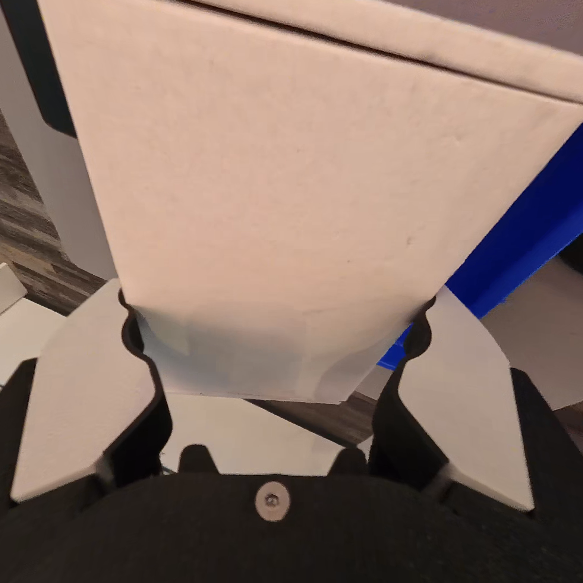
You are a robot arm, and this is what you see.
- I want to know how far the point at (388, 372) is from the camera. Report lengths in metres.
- Somewhere near 0.452 metres.
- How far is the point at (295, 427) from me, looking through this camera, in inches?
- Around 103.2 inches.
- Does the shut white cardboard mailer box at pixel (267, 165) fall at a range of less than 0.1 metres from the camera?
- yes
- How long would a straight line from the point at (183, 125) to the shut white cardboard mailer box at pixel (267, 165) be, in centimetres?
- approx 1.9 centimetres
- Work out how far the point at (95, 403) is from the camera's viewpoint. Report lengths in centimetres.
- 6.7 centimetres, roughly.
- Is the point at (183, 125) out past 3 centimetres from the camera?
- yes
